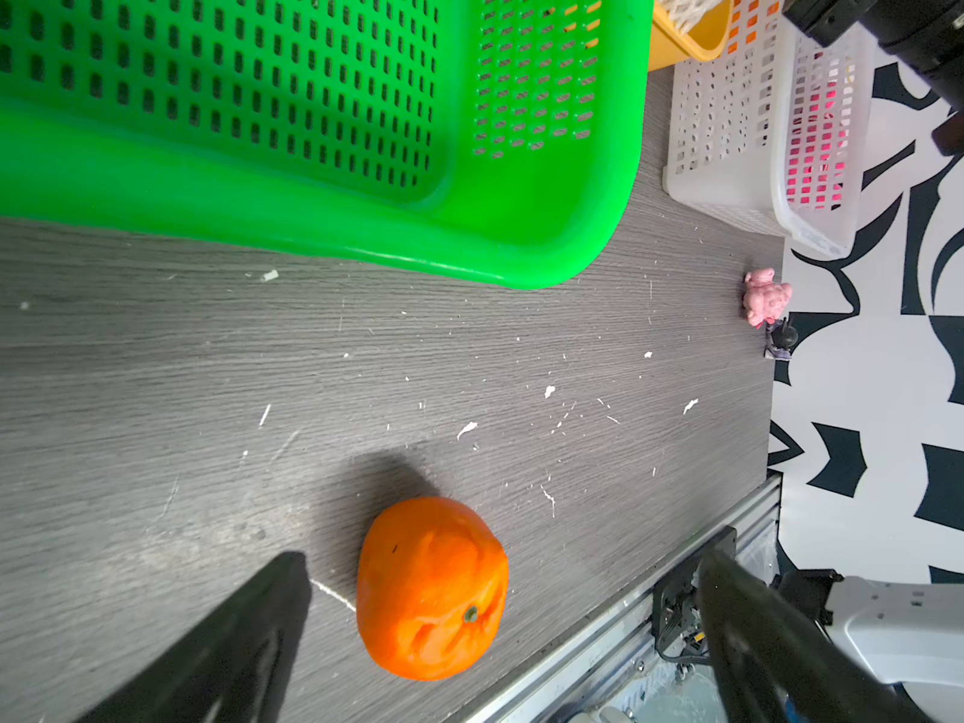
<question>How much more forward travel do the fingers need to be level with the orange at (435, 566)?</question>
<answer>5.5 cm.</answer>
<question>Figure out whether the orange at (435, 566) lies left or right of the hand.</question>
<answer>Left.</answer>
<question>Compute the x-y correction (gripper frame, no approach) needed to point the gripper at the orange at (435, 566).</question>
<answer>Left by 2.5 cm, down by 7.1 cm.</answer>
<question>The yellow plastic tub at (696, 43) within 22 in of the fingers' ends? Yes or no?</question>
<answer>Yes.</answer>
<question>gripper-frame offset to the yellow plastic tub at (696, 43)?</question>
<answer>Right by 13.3 cm, up by 13.5 cm, forward by 25.7 cm.</answer>
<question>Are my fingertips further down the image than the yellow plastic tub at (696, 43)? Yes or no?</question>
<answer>Yes.</answer>
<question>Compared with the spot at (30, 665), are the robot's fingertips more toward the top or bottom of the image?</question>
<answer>Top.</answer>
